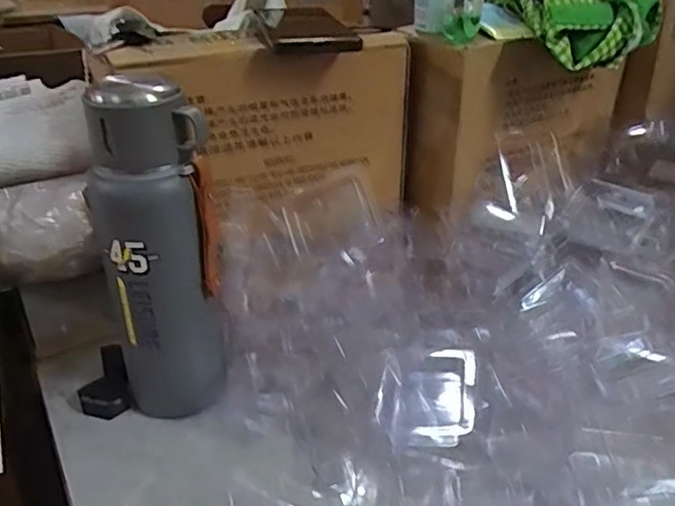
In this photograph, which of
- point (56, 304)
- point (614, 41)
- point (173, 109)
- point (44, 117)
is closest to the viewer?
point (173, 109)

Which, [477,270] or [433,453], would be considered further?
[477,270]

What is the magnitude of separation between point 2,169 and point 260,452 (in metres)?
0.340

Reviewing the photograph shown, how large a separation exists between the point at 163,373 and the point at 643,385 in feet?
1.246

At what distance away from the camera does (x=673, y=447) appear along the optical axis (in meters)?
0.423

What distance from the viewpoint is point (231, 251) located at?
538 millimetres

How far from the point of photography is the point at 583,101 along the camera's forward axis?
0.692 meters

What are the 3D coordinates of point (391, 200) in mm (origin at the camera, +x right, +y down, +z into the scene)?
(60, -58, 661)

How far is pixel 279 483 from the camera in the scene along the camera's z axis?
1.506 ft

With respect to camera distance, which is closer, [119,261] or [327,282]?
[119,261]

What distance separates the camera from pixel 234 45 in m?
0.552

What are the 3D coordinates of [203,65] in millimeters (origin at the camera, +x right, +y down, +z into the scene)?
(-117, -164, 521)

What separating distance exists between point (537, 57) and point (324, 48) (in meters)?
0.237

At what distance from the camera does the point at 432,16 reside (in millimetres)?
600

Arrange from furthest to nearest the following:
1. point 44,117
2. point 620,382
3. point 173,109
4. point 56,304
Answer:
point 56,304 → point 44,117 → point 620,382 → point 173,109

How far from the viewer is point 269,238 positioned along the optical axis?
1.804 ft

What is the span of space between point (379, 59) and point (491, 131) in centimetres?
14.1

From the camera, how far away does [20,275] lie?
0.689m

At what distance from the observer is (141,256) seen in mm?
433

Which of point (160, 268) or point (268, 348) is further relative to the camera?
point (268, 348)

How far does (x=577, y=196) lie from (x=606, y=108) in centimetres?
17.4

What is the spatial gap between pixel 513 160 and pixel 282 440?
15.14 inches

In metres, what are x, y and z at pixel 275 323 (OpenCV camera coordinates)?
(-0.057, 0.064, 0.548)
